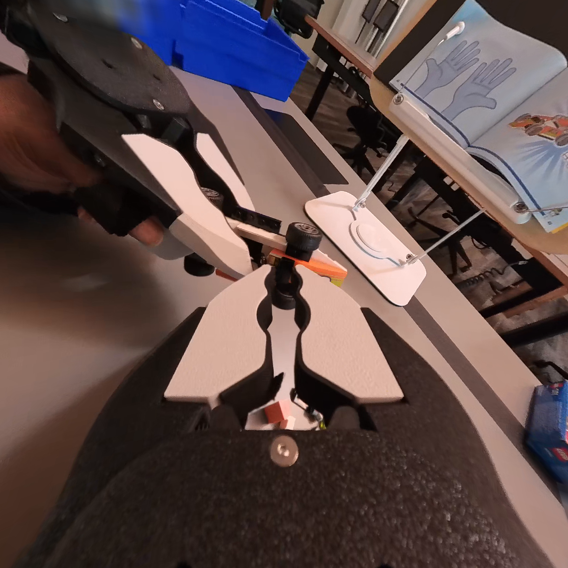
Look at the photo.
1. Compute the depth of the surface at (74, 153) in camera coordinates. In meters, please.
0.100 metres
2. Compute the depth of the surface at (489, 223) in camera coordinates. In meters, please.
1.369 metres
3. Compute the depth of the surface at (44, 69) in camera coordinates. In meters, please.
0.091 metres
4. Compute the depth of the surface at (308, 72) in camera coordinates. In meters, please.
4.102 metres
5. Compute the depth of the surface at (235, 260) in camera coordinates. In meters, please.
0.138 metres
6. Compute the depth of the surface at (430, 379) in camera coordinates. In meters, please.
0.068 metres
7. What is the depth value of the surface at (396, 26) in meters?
3.806 metres
